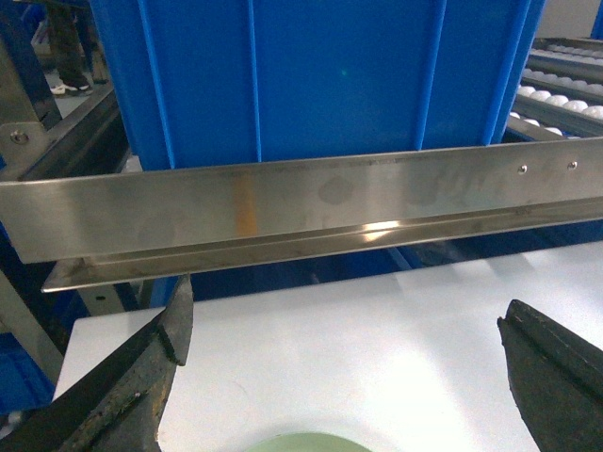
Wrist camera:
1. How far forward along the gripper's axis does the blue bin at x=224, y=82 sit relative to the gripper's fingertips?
0.208 metres
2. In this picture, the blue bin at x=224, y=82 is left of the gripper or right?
Left
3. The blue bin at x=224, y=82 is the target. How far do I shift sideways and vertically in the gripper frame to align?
Left 0.066 metres; up 0.026 metres
